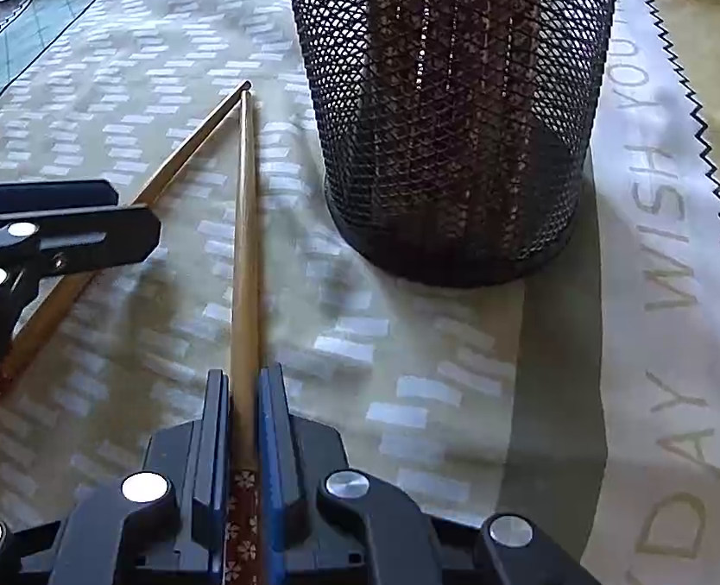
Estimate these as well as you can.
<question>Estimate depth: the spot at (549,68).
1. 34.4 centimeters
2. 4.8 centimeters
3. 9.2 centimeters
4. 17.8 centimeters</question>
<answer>3</answer>
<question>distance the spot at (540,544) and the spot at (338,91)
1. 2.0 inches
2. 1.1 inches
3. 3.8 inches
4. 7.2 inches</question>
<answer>3</answer>
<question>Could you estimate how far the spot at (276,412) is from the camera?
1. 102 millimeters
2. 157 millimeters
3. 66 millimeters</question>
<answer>1</answer>
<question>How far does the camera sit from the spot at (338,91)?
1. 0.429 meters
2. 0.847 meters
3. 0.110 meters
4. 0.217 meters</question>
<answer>3</answer>
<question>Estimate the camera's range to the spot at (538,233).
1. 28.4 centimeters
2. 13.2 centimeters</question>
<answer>2</answer>
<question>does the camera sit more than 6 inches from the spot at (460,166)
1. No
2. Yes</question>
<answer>1</answer>
